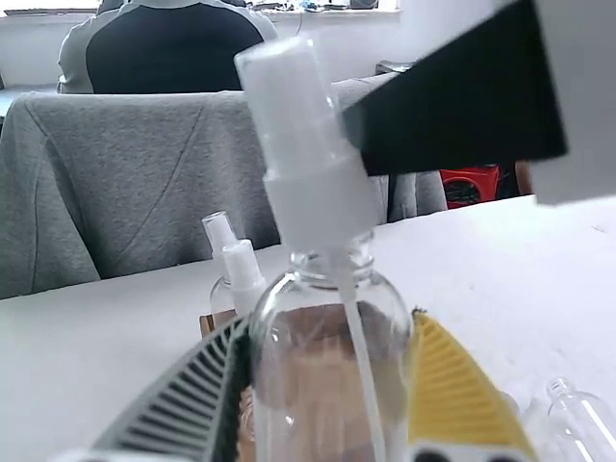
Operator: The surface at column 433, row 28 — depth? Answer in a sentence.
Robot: The distance between the lens and the surface at column 433, row 28 is 2.48 m.
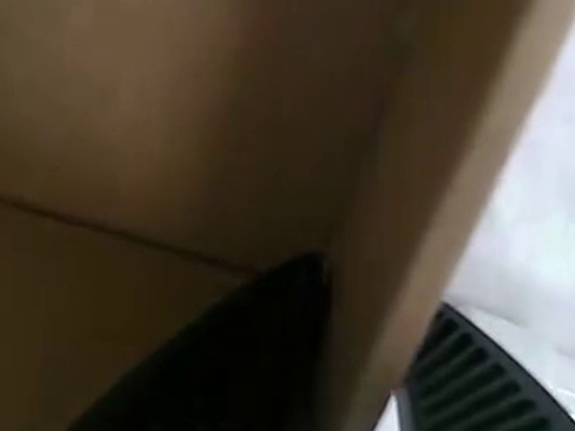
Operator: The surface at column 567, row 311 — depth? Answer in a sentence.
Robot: The distance between the lens and the surface at column 567, row 311 is 0.14 m.
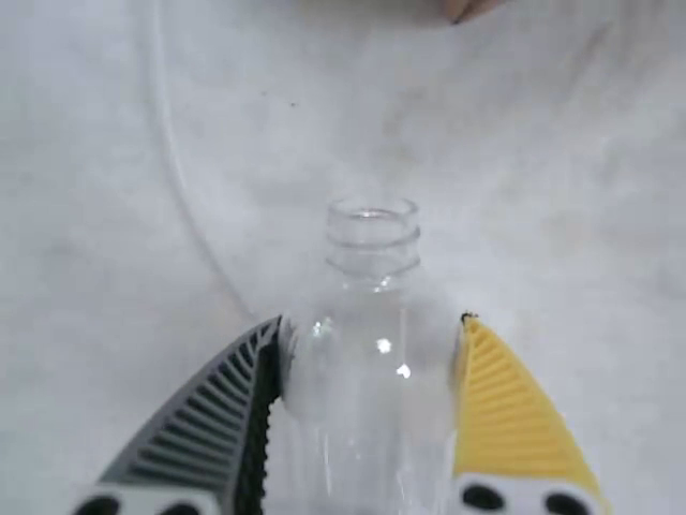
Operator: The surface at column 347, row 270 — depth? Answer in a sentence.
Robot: The distance between the lens and the surface at column 347, row 270 is 0.13 m.
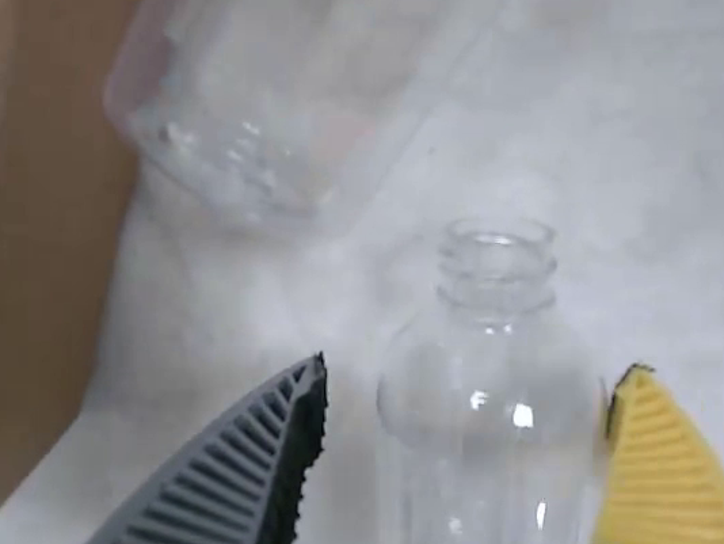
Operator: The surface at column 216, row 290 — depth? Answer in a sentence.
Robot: The distance between the lens and the surface at column 216, row 290 is 0.15 m.
